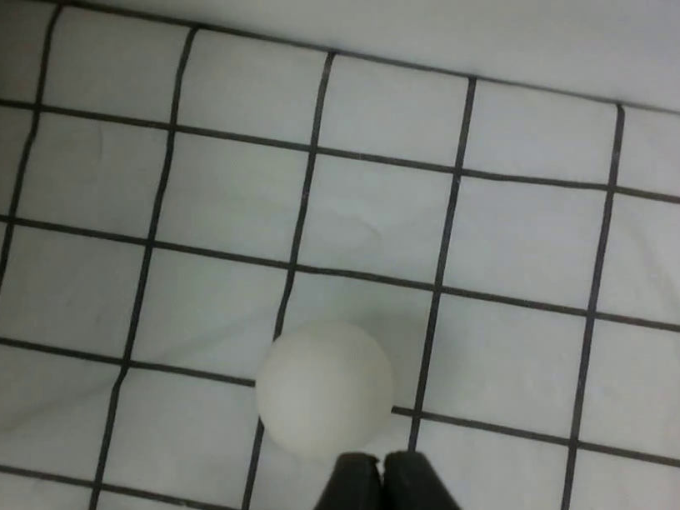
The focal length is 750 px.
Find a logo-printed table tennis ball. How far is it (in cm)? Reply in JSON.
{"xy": [324, 377], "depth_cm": 20.7}
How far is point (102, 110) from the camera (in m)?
0.256
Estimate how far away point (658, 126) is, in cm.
24.0
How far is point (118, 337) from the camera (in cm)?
24.5
